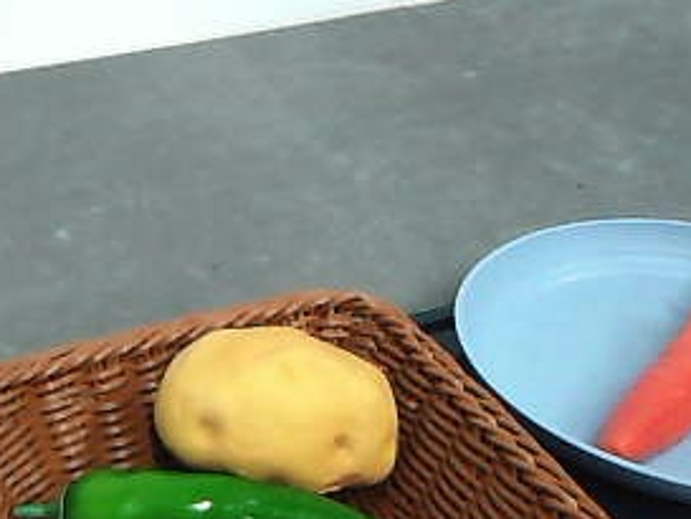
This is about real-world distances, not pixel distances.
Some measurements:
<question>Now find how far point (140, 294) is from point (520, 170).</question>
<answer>249 mm</answer>
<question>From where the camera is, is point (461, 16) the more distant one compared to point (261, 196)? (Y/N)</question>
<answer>Y</answer>
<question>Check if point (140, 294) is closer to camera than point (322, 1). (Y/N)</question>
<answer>Y</answer>
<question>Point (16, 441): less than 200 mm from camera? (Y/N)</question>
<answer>N</answer>
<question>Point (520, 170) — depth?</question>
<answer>695 mm</answer>
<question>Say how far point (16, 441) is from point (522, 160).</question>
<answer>389 mm</answer>
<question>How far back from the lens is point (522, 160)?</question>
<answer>704 mm</answer>
